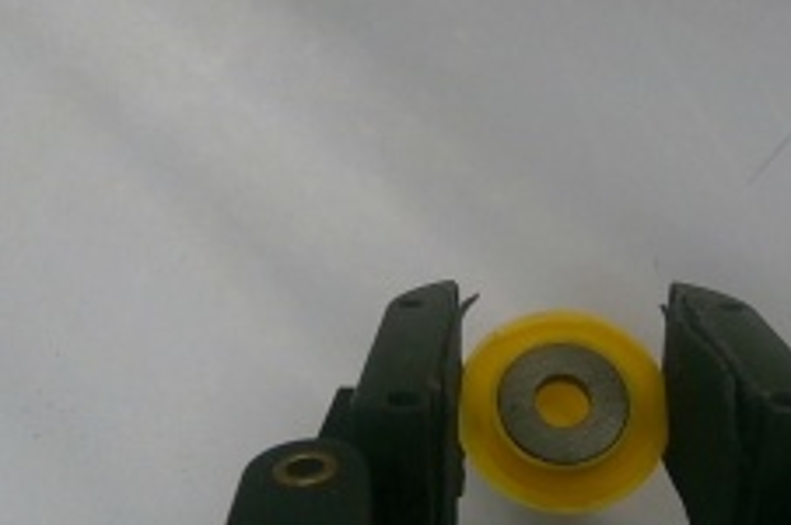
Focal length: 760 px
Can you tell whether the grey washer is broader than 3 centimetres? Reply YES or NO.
NO

